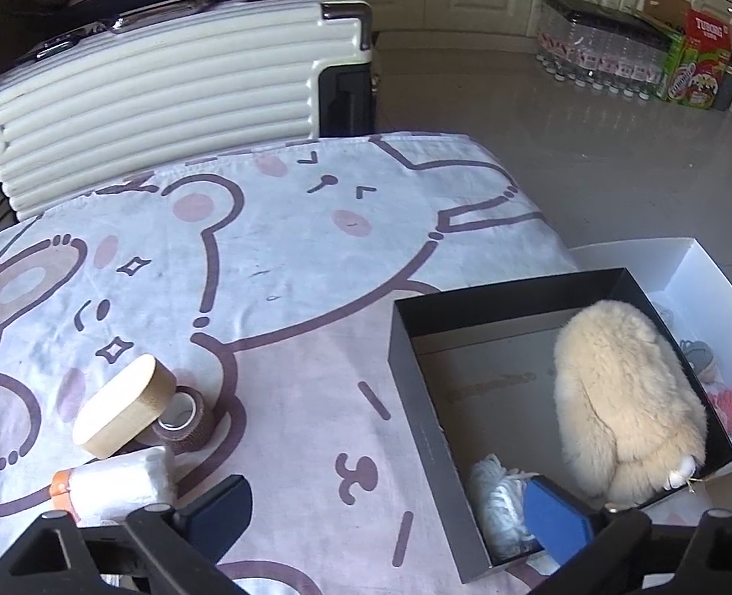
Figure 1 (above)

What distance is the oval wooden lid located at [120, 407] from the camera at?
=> Roughly 27.8 cm from the viewpoint.
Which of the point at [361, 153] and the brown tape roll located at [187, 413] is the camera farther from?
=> The more distant is the point at [361, 153].
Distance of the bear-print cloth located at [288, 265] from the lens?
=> It's about 42.0 cm away.
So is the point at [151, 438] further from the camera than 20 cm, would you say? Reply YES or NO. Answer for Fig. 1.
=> YES
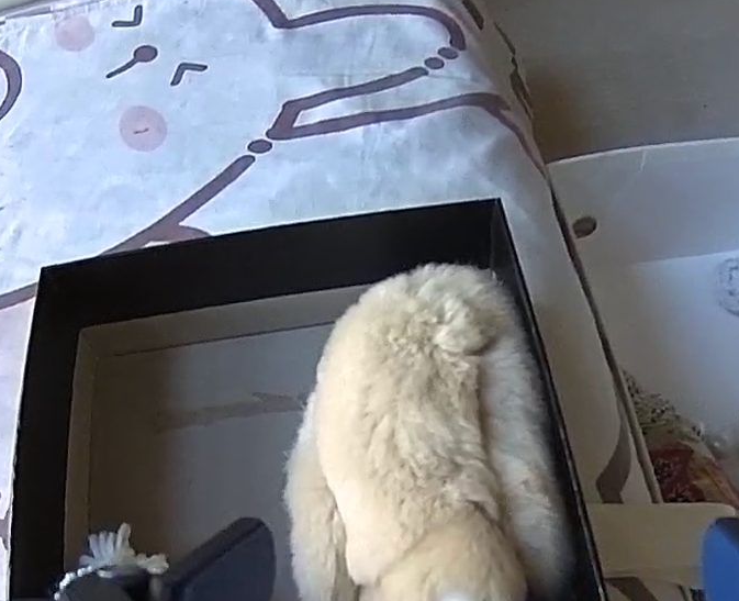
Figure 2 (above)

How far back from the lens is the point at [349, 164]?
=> Close to 43.6 cm.
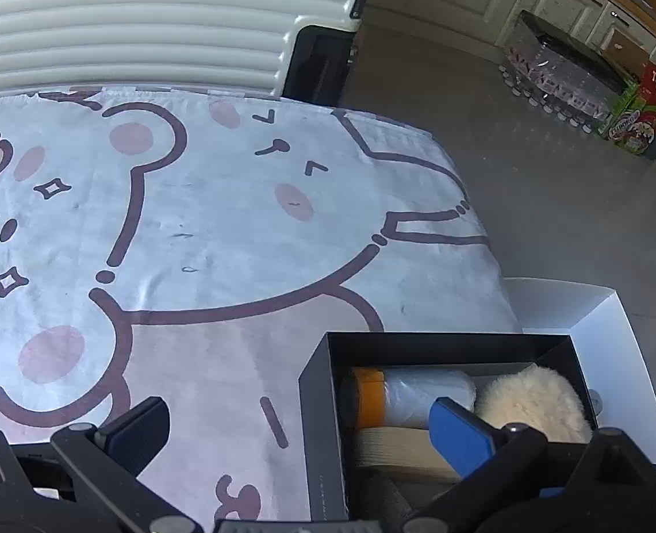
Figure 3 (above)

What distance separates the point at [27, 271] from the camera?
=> About 25.7 cm from the camera.
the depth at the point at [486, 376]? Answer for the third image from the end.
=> Somewhere near 34.2 cm.
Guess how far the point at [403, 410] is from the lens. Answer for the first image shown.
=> The camera is 32.5 cm from the point at [403, 410].
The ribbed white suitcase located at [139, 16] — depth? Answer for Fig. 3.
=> Its depth is about 38.3 cm.
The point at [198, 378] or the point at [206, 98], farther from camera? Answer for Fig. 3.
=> The point at [206, 98], it's more distant.
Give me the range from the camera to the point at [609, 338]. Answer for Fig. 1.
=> 28.8 cm from the camera.
